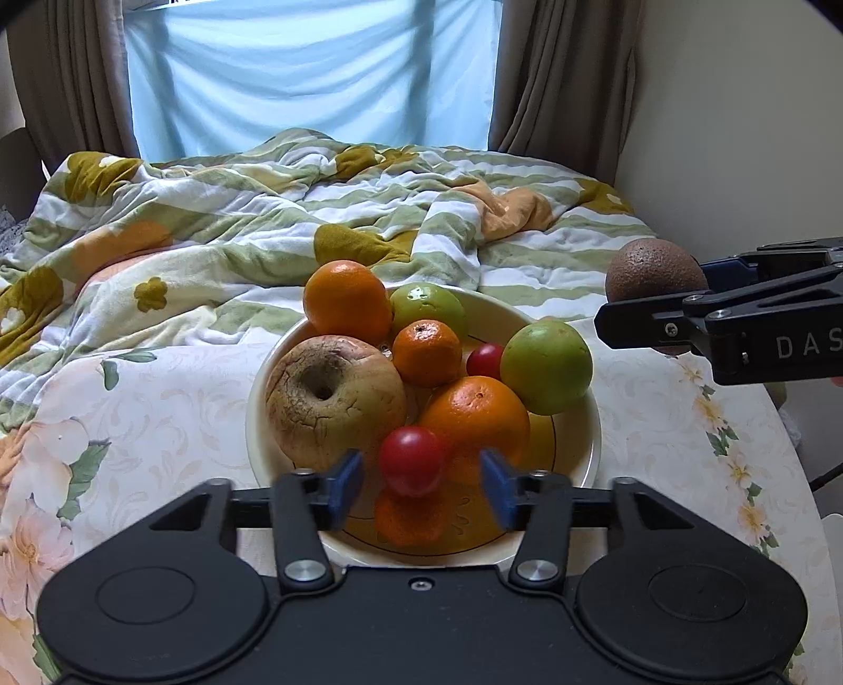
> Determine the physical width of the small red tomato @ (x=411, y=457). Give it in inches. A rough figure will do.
1 inch
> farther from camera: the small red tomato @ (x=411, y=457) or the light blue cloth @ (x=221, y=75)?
the light blue cloth
